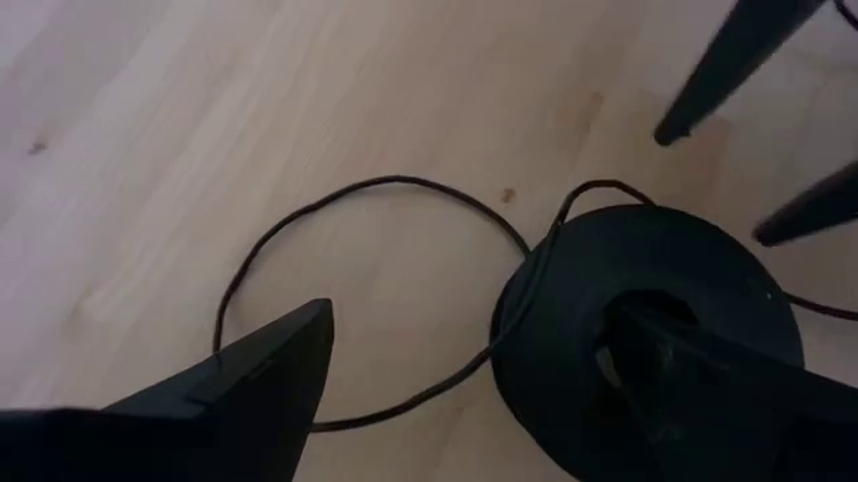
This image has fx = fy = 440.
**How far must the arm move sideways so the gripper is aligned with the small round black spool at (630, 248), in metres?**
0.039 metres right or so.

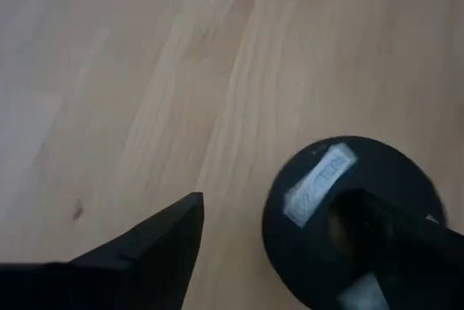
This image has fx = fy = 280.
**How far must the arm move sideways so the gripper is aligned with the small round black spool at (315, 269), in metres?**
0.012 metres right or so.

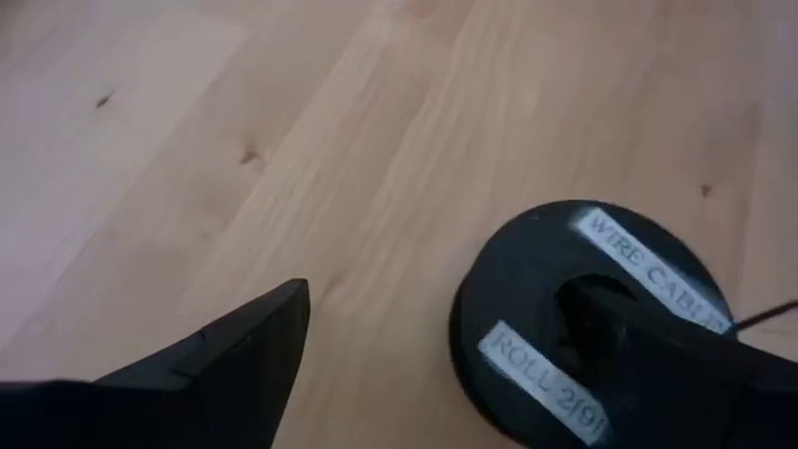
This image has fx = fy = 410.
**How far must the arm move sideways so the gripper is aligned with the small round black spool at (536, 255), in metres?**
0.028 metres right or so.

